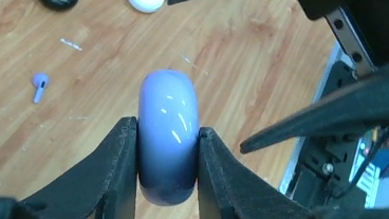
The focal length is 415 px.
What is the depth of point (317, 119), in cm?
16.9
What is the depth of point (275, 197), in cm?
8.1
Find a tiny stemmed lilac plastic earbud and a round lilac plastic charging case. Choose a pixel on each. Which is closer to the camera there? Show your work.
Tiny stemmed lilac plastic earbud: at (38, 87), depth ≈ 42.7 cm
Round lilac plastic charging case: at (168, 105), depth ≈ 13.3 cm
Compare the depths: 13.3 < 42.7
Closer: round lilac plastic charging case
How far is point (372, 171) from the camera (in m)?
0.556
